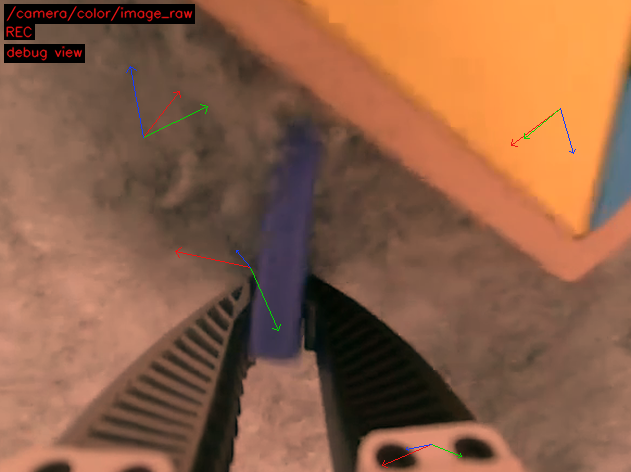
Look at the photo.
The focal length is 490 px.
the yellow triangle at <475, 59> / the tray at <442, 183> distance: 1.1 inches
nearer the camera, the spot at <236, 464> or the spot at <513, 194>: the spot at <513, 194>
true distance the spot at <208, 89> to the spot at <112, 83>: 0.7 inches
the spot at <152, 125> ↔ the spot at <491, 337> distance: 4.4 inches
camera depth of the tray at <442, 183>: 4.4 inches
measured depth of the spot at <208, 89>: 4.0 inches
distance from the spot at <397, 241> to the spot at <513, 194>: 1.2 inches
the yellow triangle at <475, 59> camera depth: 3.9 inches
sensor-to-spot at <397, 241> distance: 4.9 inches
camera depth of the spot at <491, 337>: 5.9 inches
